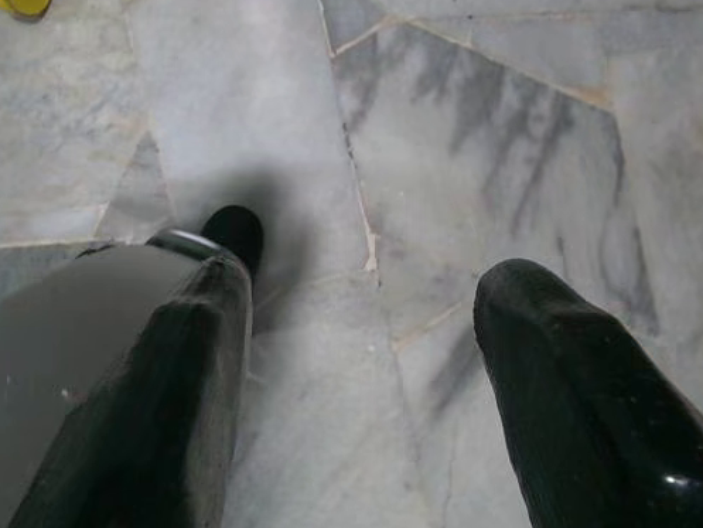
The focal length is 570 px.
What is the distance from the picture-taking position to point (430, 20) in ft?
2.103

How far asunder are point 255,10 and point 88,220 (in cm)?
28.9

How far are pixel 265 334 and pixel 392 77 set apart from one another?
317 millimetres

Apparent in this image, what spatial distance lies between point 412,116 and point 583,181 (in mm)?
215

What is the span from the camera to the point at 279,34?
617mm

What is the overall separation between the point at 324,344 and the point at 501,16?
417 mm

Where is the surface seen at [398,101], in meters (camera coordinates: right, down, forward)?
(0.051, -0.180, 0.641)

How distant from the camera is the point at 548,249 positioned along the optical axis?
0.680 meters

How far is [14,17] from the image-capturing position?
1.901 ft

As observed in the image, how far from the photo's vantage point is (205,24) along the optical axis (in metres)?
0.605

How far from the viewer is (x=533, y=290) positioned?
0.290 feet

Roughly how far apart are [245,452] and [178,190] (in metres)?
0.298

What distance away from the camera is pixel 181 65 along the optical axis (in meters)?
0.606

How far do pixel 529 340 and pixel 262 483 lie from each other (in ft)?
2.055

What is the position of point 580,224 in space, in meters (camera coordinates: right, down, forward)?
(0.263, -0.046, 0.686)

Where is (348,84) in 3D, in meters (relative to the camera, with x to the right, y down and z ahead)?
(-0.004, -0.197, 0.632)

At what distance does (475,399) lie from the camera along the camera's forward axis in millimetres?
677

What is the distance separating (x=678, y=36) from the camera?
68.7cm
